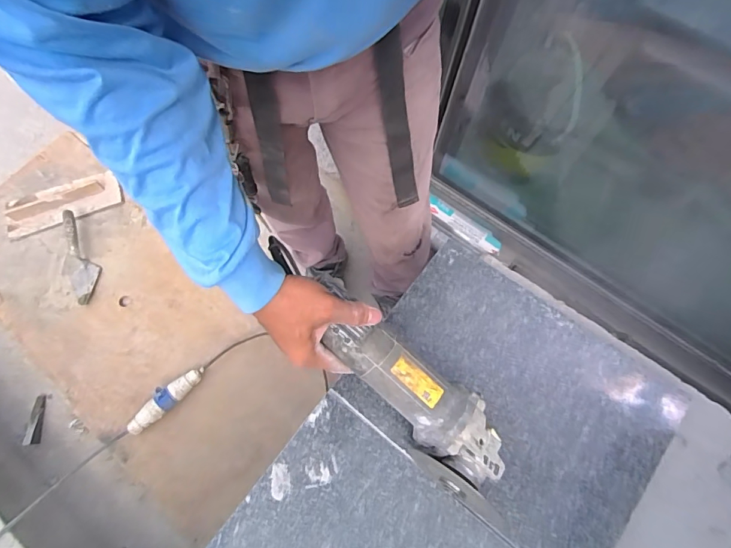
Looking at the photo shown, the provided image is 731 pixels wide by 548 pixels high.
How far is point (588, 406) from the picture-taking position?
52.9 centimetres

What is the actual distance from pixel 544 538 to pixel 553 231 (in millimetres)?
607

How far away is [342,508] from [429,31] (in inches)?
20.96

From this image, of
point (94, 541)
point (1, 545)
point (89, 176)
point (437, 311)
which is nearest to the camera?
point (437, 311)

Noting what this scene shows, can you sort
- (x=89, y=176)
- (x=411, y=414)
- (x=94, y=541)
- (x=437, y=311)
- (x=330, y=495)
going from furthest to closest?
(x=89, y=176) → (x=94, y=541) → (x=437, y=311) → (x=330, y=495) → (x=411, y=414)

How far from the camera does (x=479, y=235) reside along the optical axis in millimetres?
973

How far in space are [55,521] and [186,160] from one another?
100.7cm

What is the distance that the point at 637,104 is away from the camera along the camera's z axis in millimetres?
846

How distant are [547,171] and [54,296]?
130.9cm

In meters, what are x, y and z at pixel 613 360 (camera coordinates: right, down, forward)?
(0.291, 0.102, 0.545)

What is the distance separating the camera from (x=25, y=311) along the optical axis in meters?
1.164

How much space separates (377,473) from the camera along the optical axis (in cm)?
49.7

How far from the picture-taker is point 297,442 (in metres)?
0.504

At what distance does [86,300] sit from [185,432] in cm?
46.5

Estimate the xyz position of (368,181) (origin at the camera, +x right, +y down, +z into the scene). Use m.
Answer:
(0.003, -0.129, 0.600)

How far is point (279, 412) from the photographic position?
1103 millimetres

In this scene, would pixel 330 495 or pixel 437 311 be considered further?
pixel 437 311

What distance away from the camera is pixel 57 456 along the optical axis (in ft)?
3.508

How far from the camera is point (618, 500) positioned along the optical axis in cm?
50.2

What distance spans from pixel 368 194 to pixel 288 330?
0.287 m

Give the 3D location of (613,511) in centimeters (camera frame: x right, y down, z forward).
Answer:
(26.3, 25.3, 49.8)

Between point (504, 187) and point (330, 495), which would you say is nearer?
point (330, 495)

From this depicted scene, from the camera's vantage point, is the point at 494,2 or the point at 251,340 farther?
the point at 251,340
